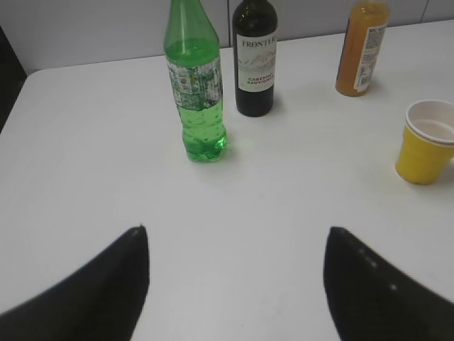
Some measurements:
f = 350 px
Projected onto the approach axis, the distance from the fingertips to the green bottle at column 191, row 42 comes to 0.29 meters.
The side of the gripper that the dark wine bottle at column 254, row 21 is on is the right.
Seen from the wrist camera, the green bottle at column 191, row 42 sits off the gripper axis vertically, at 0.06 meters up.
